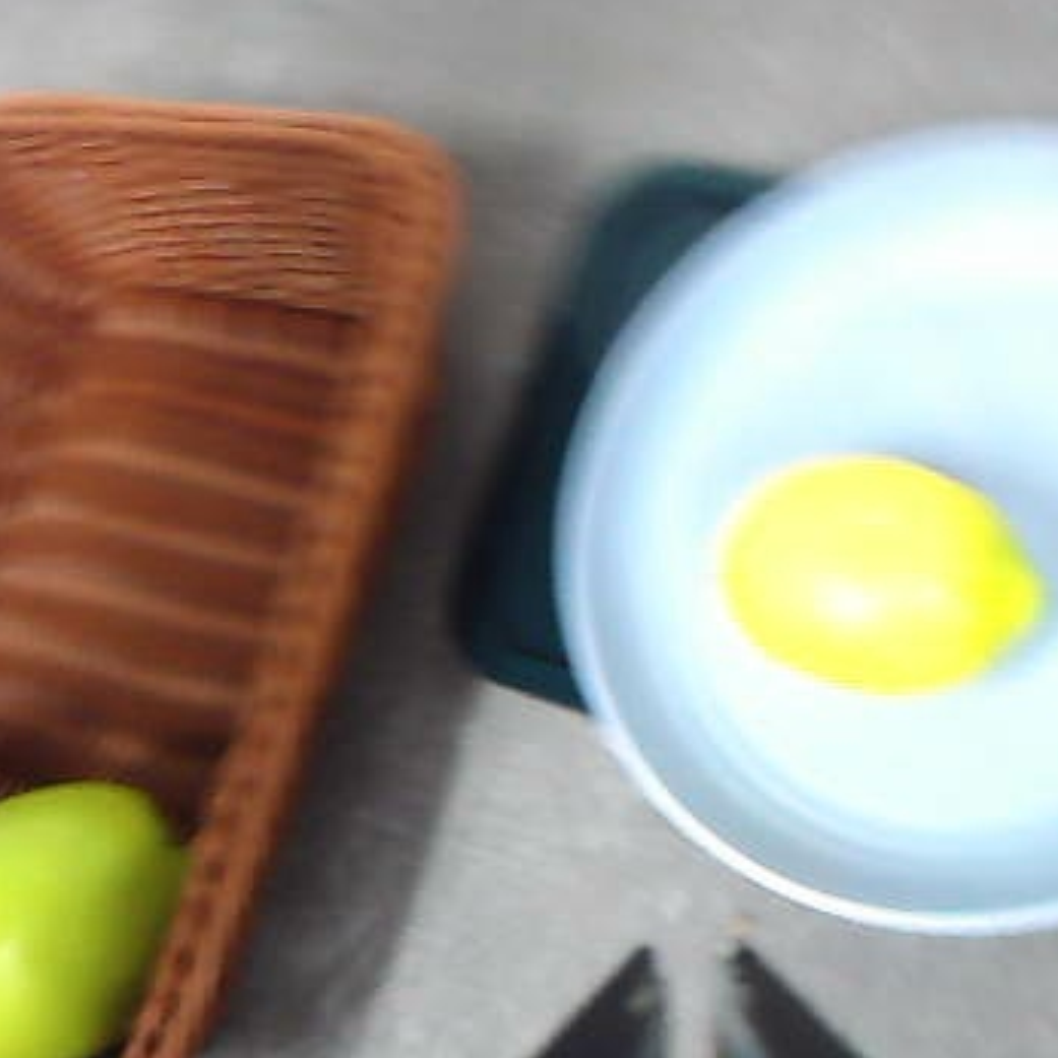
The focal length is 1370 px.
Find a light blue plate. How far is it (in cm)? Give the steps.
Location: (1056, 315)
Edges: (986, 126), (986, 931)
Size in the image = 931 - 126 = 805 px
True size ≈ 20.6 cm
Distance = focal length × true size / size in the image = 1370 × 20.6 / 805 = 35.1 cm
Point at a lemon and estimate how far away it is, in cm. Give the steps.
Location: (873, 574)
Edges: (725, 523), (1032, 625)
Size in the image = √((1032 - 725)² + (625 - 523)²) = 324 px
True size ≈ 7.6 cm
Distance = focal length × true size / size in the image = 1370 × 7.6 / 324 = 32.1 cm
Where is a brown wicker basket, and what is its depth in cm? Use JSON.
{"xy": [74, 544], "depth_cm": 43.9}
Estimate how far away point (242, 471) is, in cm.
42.8
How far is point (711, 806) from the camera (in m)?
0.342
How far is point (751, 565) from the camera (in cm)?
32.6
